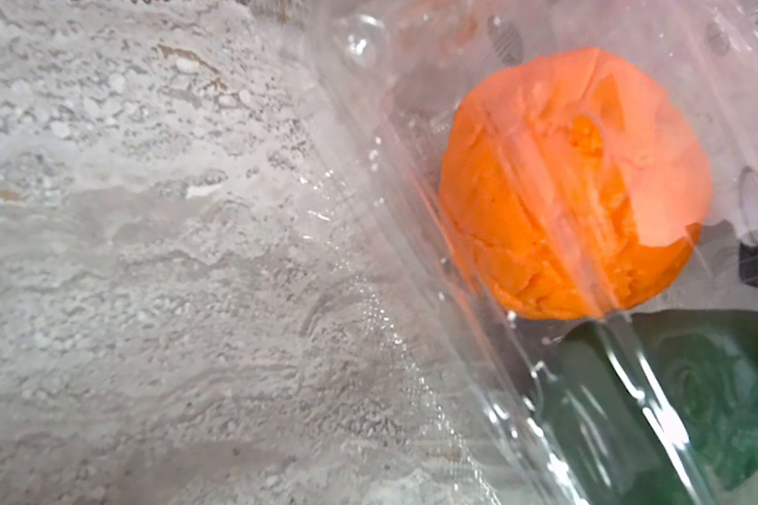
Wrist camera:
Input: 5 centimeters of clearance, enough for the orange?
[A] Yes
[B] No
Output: B
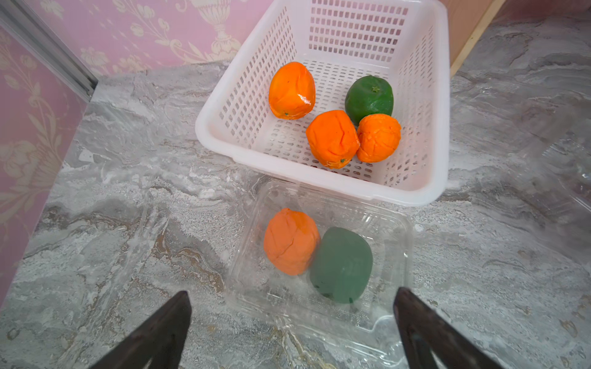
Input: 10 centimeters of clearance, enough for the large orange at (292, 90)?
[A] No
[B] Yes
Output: B
